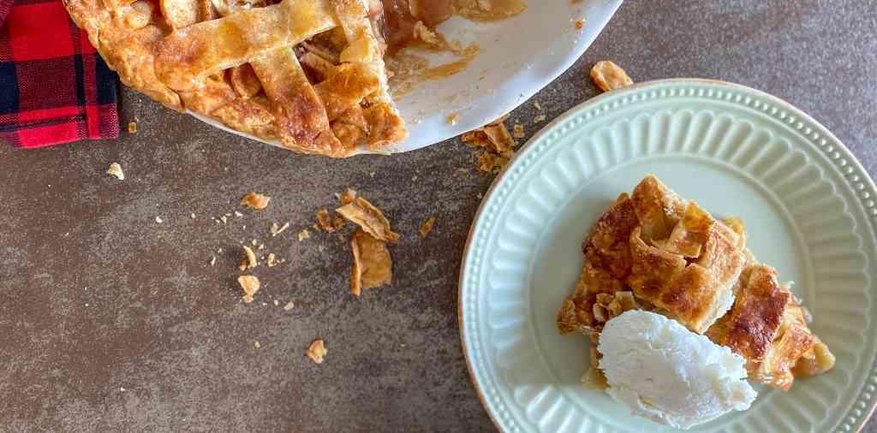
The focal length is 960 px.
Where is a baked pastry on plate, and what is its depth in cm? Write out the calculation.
Location: (691, 284)
Edges: (588, 234), (833, 358)
Size in the image = √((833 − 588)² + (358 − 234)²) = 275 px
True size ≈ 12.2 cm
Depth = focal length × true size / size in the image = 960 × 12.2 / 275 = 42.6 cm
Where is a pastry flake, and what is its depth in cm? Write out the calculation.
Location: (369, 262)
Edges: (364, 230), (372, 287)
Size in the image = √((372 − 364)² + (287 − 230)²) = 58 px
True size ≈ 2.7 cm
Depth = focal length × true size / size in the image = 960 × 2.7 / 58 = 44.7 cm
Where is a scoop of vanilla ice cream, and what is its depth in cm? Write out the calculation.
Location: (671, 370)
Edges: (600, 340), (750, 403)
Size in the image = √((750 − 600)² + (403 − 340)²) = 163 px
True size ≈ 6.9 cm
Depth = focal length × true size / size in the image = 960 × 6.9 / 163 = 40.6 cm
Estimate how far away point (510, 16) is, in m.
0.406
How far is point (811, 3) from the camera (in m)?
0.455
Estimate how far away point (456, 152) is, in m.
0.456
